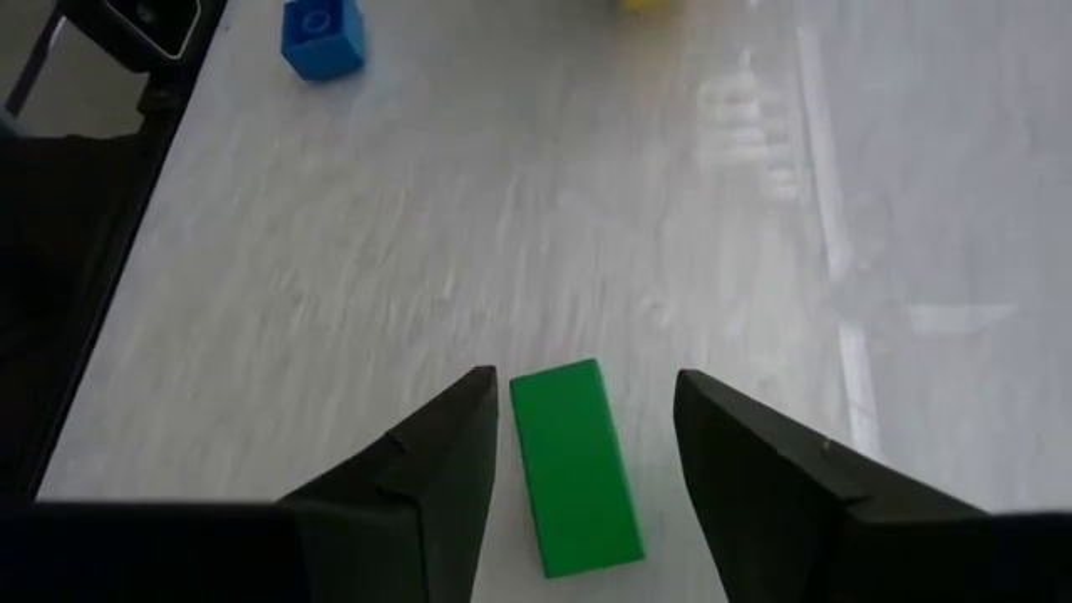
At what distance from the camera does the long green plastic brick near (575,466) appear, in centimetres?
16.4 centimetres
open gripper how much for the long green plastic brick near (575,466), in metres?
0.030 metres
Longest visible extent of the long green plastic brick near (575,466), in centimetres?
6.0 centimetres
